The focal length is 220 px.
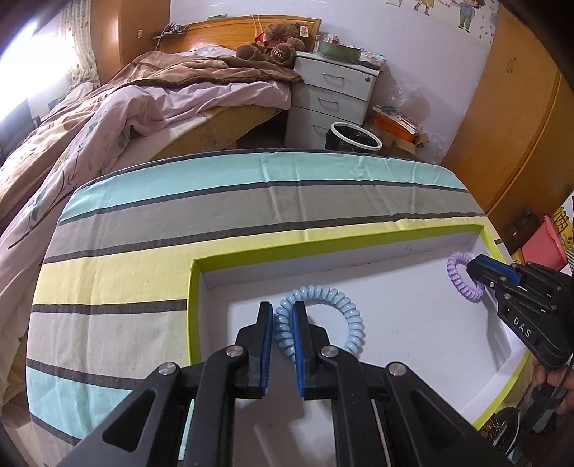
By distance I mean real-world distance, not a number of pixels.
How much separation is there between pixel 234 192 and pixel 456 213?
274mm

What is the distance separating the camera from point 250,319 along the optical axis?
12.7cm

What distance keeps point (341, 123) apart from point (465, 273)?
0.981m

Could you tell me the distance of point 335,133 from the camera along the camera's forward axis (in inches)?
32.15

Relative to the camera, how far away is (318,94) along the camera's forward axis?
2.843 feet

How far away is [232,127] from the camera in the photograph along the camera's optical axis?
71.4cm

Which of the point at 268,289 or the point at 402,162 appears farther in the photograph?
the point at 402,162

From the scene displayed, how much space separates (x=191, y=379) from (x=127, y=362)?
78 mm

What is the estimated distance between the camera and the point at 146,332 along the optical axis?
4.47 inches

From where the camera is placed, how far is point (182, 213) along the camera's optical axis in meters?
0.170

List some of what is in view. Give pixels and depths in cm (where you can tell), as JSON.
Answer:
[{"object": "black bin", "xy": [353, 138]}, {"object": "brown teddy bear", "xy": [276, 43]}, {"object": "striped cloth", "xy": [179, 216], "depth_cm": 16.9}, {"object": "white drawer cabinet", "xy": [330, 97], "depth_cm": 85.9}, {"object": "light blue coil bracelet", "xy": [353, 316]}, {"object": "unmade bed", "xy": [151, 93]}]

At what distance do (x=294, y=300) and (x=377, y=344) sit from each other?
6.2cm

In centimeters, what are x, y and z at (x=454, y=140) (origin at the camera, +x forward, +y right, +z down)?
(99.6, 113.0, -73.8)

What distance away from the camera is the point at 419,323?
0.135 m

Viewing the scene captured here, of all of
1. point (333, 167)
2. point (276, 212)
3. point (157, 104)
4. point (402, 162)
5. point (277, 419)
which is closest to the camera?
point (277, 419)

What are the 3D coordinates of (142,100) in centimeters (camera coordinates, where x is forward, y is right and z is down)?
(36.3, -35.0, -37.2)

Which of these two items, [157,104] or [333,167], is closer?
[333,167]

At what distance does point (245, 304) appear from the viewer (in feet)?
0.436
